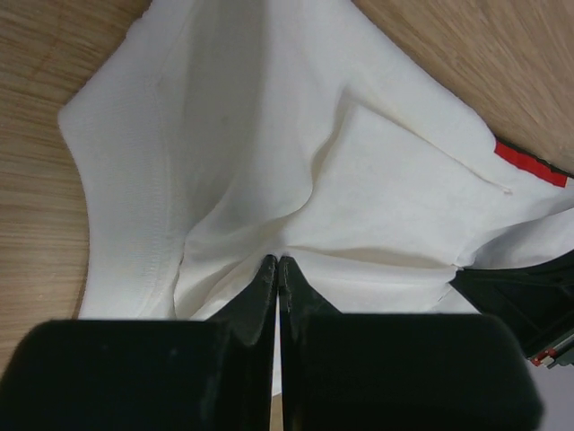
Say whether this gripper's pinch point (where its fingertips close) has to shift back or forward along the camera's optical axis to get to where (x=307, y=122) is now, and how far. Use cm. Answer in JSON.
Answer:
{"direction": "back", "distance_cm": 2.1}

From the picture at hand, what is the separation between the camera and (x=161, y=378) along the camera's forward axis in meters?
0.031

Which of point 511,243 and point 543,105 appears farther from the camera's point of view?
point 511,243

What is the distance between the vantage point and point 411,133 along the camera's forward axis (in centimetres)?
16.0

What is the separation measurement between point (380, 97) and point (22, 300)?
15.0 cm

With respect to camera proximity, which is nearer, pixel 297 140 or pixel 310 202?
pixel 297 140

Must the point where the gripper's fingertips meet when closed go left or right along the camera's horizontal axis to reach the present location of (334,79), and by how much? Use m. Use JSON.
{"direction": "right", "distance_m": 0.020}

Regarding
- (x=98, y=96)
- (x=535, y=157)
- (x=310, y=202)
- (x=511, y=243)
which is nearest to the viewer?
(x=98, y=96)

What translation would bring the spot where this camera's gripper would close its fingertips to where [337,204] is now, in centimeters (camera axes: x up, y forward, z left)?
(2.4, 1.4, -2.6)

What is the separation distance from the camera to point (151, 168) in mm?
112

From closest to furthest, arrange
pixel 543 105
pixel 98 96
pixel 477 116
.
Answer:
pixel 98 96, pixel 477 116, pixel 543 105

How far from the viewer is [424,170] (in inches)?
7.22

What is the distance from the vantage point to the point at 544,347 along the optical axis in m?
0.282

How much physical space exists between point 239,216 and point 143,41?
7.1 cm

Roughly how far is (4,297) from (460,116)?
0.651 feet

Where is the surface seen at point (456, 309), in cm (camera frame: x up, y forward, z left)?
(-9.6, 36.5, -17.5)

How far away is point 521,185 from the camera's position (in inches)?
9.70

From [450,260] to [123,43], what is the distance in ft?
0.885

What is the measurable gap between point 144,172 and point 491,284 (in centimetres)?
30.2

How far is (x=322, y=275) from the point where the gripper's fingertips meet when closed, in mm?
46

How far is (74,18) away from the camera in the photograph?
78mm

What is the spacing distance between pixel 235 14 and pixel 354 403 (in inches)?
3.82

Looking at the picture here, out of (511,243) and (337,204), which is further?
(511,243)

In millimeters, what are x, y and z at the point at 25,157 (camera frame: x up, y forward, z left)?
(16, 92, 69)

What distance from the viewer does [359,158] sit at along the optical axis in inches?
6.02

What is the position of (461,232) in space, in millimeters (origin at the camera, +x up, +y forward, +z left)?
(-11, 253, -125)

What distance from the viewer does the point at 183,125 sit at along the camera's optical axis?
0.357 feet
